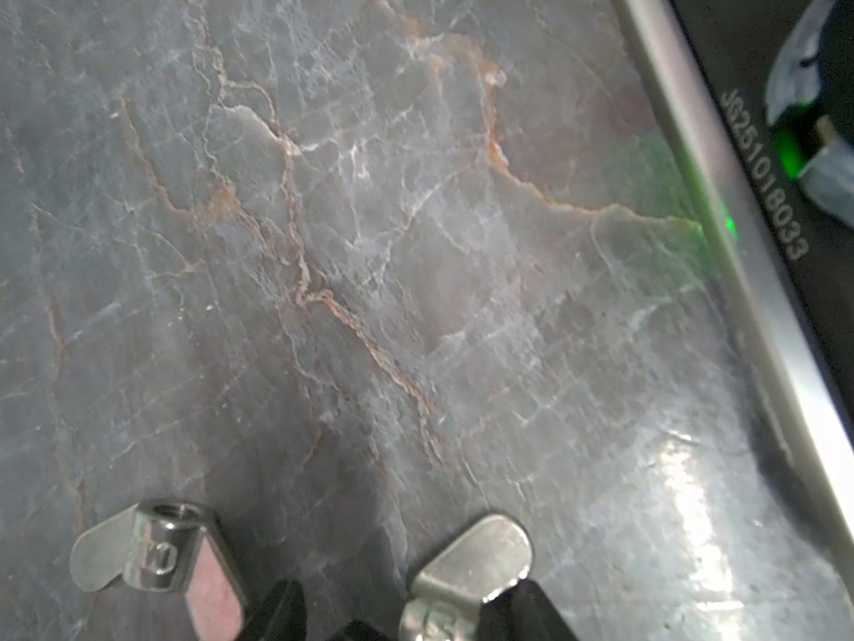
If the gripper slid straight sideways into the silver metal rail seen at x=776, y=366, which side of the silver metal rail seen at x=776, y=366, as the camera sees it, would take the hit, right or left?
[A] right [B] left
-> B
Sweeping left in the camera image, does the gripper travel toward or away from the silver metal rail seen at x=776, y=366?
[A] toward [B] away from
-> B
